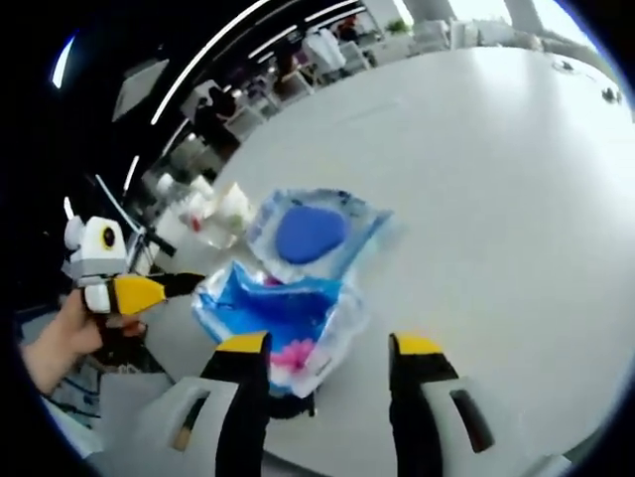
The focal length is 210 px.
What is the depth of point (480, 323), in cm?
11.3
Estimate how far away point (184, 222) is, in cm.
29.1
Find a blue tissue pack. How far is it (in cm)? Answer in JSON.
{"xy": [303, 234], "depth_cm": 24.7}
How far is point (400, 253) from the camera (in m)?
0.18
